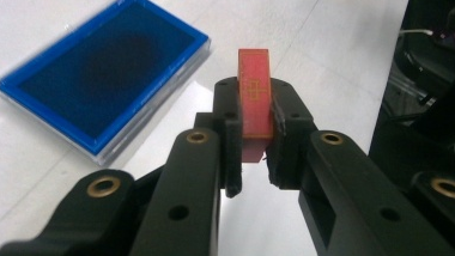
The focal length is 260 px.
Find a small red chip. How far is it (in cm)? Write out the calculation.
Location: (254, 77)
Endpoints: (253, 49), (258, 162)
Size in pixels = √((258 - 253)² + (162 - 49)²) = 113 px
Real size ≈ 4.8 cm
Distance from the camera = focal length × real size / size in pixels = 260 × 4.8 / 113 = 11.0 cm
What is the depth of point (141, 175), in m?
0.177
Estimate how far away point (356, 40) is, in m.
0.293
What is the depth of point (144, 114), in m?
0.191
